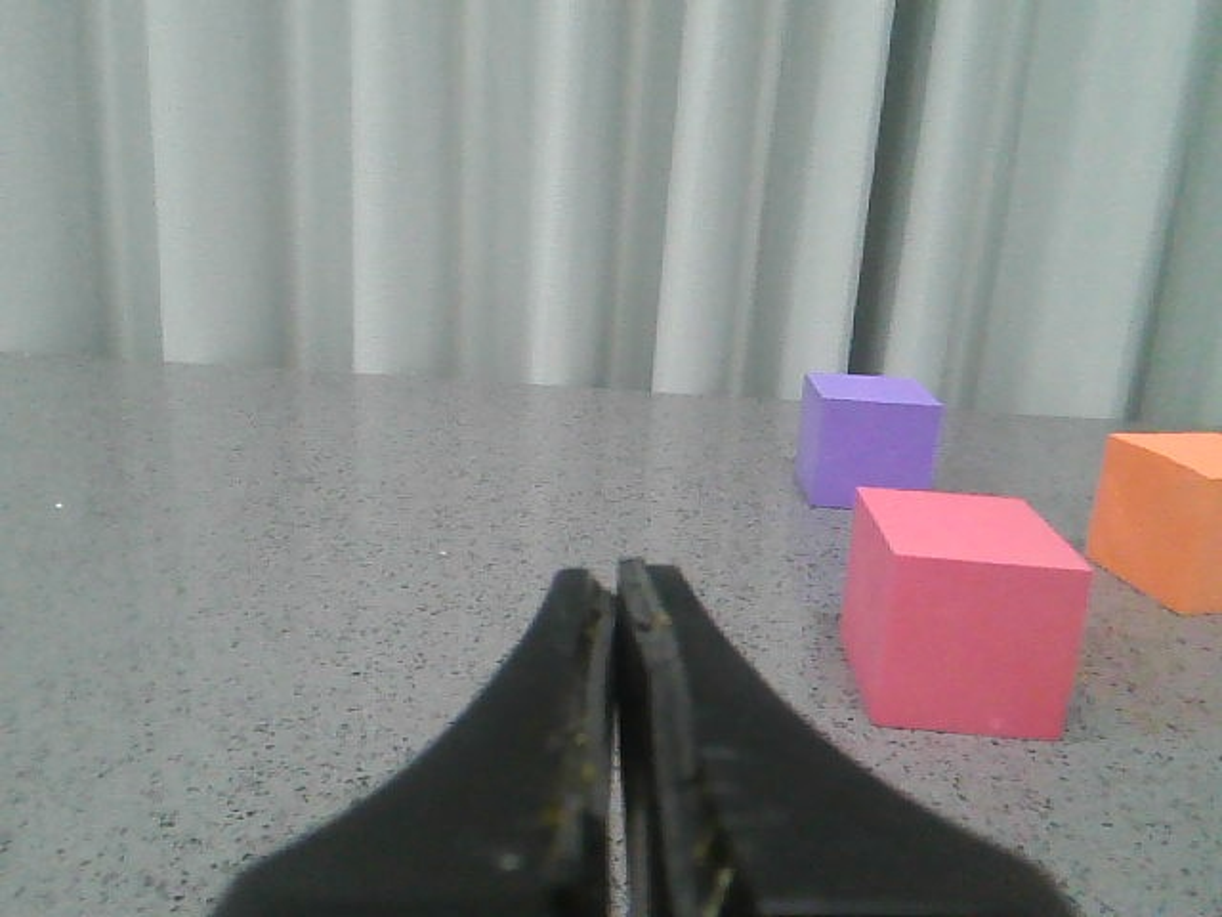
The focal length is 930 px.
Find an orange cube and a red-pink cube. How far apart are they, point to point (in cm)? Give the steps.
Orange cube: pixel (1161, 518), depth ≈ 40.3 cm
Red-pink cube: pixel (963, 612), depth ≈ 29.1 cm
Offset across the image ≈ 12.7 cm
Depth offset = 40.3 − 29.1 = 11.2 cm
Distance = √(offset across the image² + depth offset²) = √(12.7² + 11.2²) = 16.9 cm
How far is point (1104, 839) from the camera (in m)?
0.258
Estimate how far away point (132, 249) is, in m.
0.716
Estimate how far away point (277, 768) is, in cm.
26.6
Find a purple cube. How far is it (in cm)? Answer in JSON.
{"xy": [871, 436], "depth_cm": 48.0}
